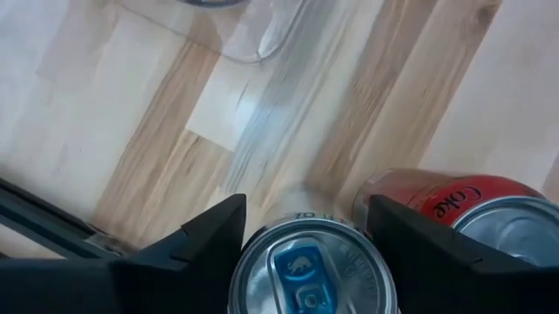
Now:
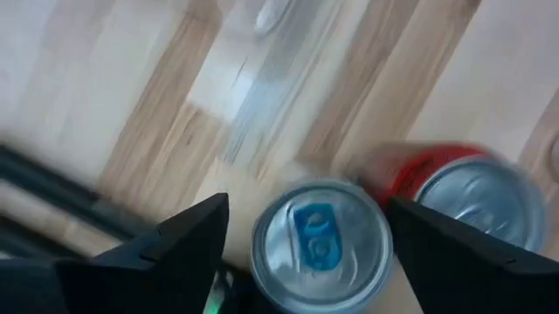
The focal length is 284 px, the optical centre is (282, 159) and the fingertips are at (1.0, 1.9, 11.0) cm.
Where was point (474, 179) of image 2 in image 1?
[514, 220]
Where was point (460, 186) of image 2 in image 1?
[497, 228]
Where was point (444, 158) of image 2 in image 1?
[476, 195]
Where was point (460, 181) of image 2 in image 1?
[497, 223]
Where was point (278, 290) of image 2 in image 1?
out of view
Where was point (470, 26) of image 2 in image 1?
[483, 44]
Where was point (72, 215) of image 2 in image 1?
[63, 252]
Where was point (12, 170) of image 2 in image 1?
out of view
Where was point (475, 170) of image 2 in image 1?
[514, 211]
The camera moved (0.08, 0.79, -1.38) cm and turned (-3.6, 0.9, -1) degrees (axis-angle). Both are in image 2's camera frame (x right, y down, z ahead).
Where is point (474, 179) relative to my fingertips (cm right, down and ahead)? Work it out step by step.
In image 1: (514, 220)
Lens distortion: small
Corrected for the turn = (514, 220) rotated by (3.6, -0.9, 1) degrees = (503, 205)
Disparity in x = 503 − 474 = 29 px
Pixels from centre = 503 − 282 = 221 px
Depth = (focal length × move right − pixels from centre × move ahead) ÷ disparity = (284 × 0.08 − 221 × (-1.38)) ÷ 29 = (22.72 − (-304.98)) ÷ 29 = 327.7 ÷ 29 = 11.3 cm
Right of the camera ≈ 7.8 cm
Down from the camera ≈ 0.8 cm
From the fingertips = (right, down, depth) − fingertips = (7.8, 0.8, 11.3) − (1.0, 1.9, 11.0) = (6.8, -1.1, 0.3) cm
Between the fingers? no
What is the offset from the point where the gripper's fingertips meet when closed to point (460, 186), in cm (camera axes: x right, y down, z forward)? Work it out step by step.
In image 1: (497, 228)
Lens distortion: small
Corrected for the turn = (497, 228) rotated by (3.6, -0.9, 1) degrees = (486, 212)
Disparity in x = 486 − 460 = 26 px
Pixels from centre = 486 − 282 = 204 px
Depth = (focal length × move right − pixels from centre × move ahead) ÷ disparity = (284 × 0.08 − 204 × (-1.38)) ÷ 26 = (22.72 − (-281.52)) ÷ 26 = 304.24 ÷ 26 = 11.7 cm
Right of the camera = (x − centre x) × depth ÷ focal length = (460 − 282) × 11.7 ÷ 284 = 7.3 cm
Down from the camera = (y − centre y) × depth ÷ focal length = (186 − 159) × 11.7 ÷ 284 = 1.1 cm
From the fingertips = (right, down, depth) − fingertips = (7.3, 1.1, 11.7) − (1.0, 1.9, 11.0) = (6.3, -0.8, 0.7) cm
Between the fingers? no
